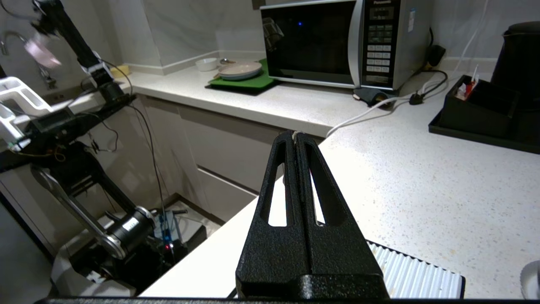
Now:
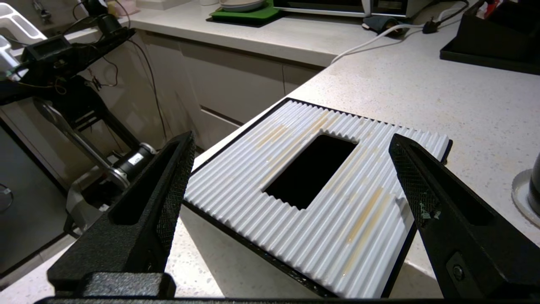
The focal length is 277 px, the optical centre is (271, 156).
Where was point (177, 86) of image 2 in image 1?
[174, 145]
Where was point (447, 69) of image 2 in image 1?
[437, 144]
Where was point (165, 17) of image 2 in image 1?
[165, 83]
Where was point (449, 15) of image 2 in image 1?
[432, 88]
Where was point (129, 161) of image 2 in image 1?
[123, 227]
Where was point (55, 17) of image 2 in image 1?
[59, 82]
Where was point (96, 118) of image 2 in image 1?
[92, 182]
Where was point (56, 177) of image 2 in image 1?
[44, 242]
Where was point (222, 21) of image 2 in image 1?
[220, 88]
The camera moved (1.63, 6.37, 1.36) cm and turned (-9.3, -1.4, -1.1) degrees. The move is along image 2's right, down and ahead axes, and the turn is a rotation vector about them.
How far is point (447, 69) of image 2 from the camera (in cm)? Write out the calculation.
In image 1: (437, 144)
Lens distortion: small
Without the rotation = (437, 144) rotated by (9.3, 1.4, 1.1) degrees = (450, 101)
Parallax in y = 101 - 69 = 32 px
Pixels from centre = 101 - 156 = -55 px
Depth = (focal length * move down - pixels from centre * move ahead) / parallax = (277 * 6.37 - (-55) * 1.36) / 32 = (1764.49 - (-74.8)) / 32 = 1839.29 / 32 = 57.5 cm
